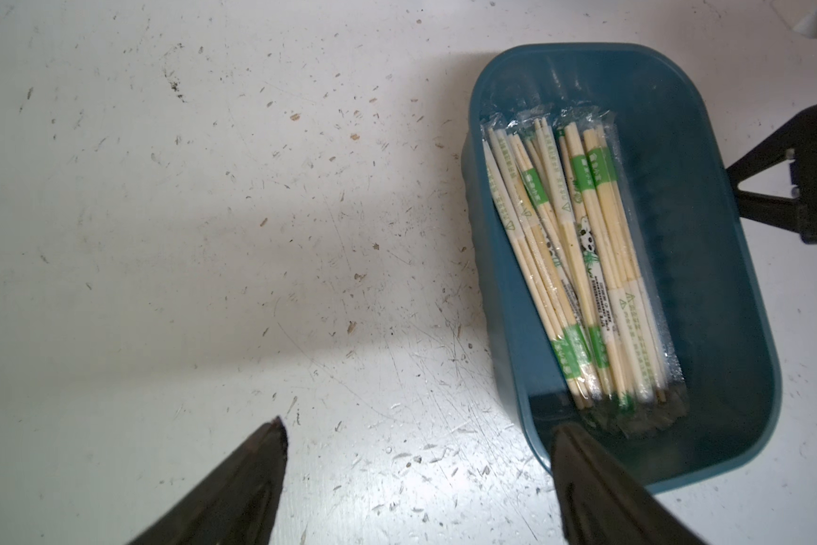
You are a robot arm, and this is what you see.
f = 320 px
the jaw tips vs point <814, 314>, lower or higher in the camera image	Lower.
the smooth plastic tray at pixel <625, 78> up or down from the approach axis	Up.
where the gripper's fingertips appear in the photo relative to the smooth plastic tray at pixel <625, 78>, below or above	Below.
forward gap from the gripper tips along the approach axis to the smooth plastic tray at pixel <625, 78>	19.5cm.
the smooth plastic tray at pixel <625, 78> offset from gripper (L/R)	14.7cm to the right.
